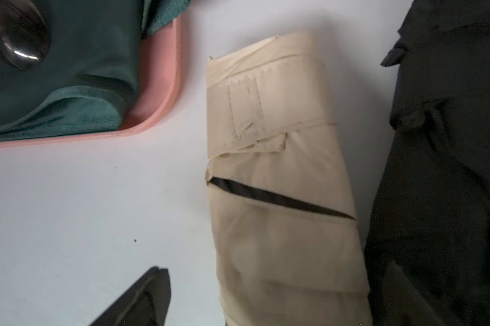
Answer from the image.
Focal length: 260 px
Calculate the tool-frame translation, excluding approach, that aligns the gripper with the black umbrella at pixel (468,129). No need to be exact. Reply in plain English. To center the black umbrella at pixel (468,129) on the tool axis, the gripper moves 8 centimetres right and 4 centimetres up.
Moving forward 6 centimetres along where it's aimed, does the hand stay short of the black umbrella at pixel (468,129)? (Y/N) N
